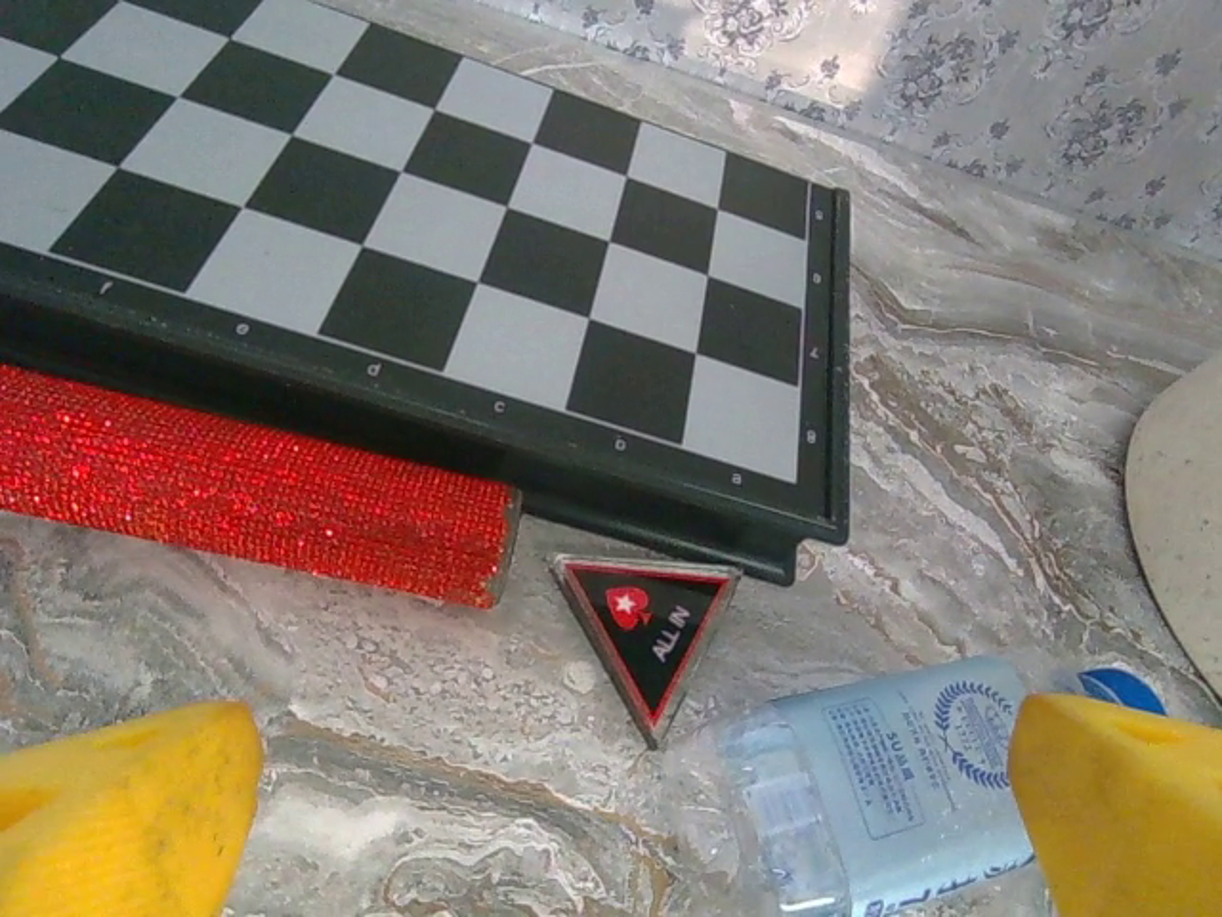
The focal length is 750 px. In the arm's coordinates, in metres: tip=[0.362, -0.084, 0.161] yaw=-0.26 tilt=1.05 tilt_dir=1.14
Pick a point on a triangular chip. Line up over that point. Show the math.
Triangular chip: pixel (646, 616)
Spot straight below the gripper: (483, 851)
Error right in the picture ≈ 0.045 m
Error up in the picture ≈ 0.071 m
Picture right, in the arm's axes = (cos(yaw), sin(yaw)) = (cos(-0.26), sin(-0.26)) = (0.966, -0.257)
Picture up, in the arm's axes = (-sin(yaw), cos(yaw)) = (0.257, 0.966)
Move = error right × picture right + error up × picture up = 0.045 × (0.966, -0.257) + 0.071 × (0.257, 0.966) = (0.062, 0.057) m
Goal = tip + move = (0.362, -0.084) + (0.062, 0.057) = (0.424, -0.027) m
Distance to move = √(0.062² + 0.057²) = 0.084 m
Lined up before moving (within 0.02 m)? 0.084 ≥ 0.02, so no
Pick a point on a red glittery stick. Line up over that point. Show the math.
Red glittery stick: pixel (104, 459)
Spot straight below the gripper: (483, 851)
Error right in the picture ≈ -0.113 m
Error up in the picture ≈ 0.084 m
Picture right, in the arm's axes = (cos(yaw), sin(yaw)) = (cos(-0.26), sin(-0.26)) = (0.966, -0.257)
Picture up, in the arm's axes = (-sin(yaw), cos(yaw)) = (0.257, 0.966)
Move = error right × picture right + error up × picture up = -0.113 × (0.966, -0.257) + 0.084 × (0.257, 0.966) = (-0.088, 0.110) m
Goal = tip + move = (0.362, -0.084) + (-0.088, 0.110) = (0.274, 0.026) m
Distance to move = √((-0.088)² + 0.110²) = 0.141 m
Lined up before moving (within 0.02 m)? 0.141 ≥ 0.02, so no
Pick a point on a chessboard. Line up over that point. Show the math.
Chessboard: pixel (291, 214)
Spot straight below the gripper: (483, 851)
Error right in the picture ≈ -0.089 m
Error up in the picture ≈ 0.180 m
Picture right, in the arm's axes = (cos(yaw), sin(yaw)) = (cos(-0.26), sin(-0.26)) = (0.966, -0.257)
Picture up, in the arm's axes = (-sin(yaw), cos(yaw)) = (0.257, 0.966)
Move = error right × picture right + error up × picture up = -0.089 × (0.966, -0.257) + 0.180 × (0.257, 0.966) = (-0.040, 0.197) m
Goal = tip + move = (0.362, -0.084) + (-0.040, 0.197) = (0.322, 0.113) m
Distance to move = √((-0.040)² + 0.197²) = 0.201 m
Lined up before moving (within 0.02 m)? 0.201 ≥ 0.02, so no
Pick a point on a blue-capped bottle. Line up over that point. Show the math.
Blue-capped bottle: pixel (850, 801)
Spot straight below the gripper: (483, 851)
Error right in the picture ≈ 0.083 m
Error up in the picture ≈ 0.009 m
Picture right, in the arm's axes = (cos(yaw), sin(yaw)) = (cos(-0.26), sin(-0.26)) = (0.966, -0.257)
Picture up, in the arm's axes = (-sin(yaw), cos(yaw)) = (0.257, 0.966)
Move = error right × picture right + error up × picture up = 0.083 × (0.966, -0.257) + 0.009 × (0.257, 0.966) = (0.082, -0.013) m
Goal = tip + move = (0.362, -0.084) + (0.082, -0.013) = (0.444, -0.097) m
Distance to move = √(0.082² + (-0.013)²) = 0.083 m
Lined up before moving (within 0.02 m)? 0.083 ≥ 0.02, so no
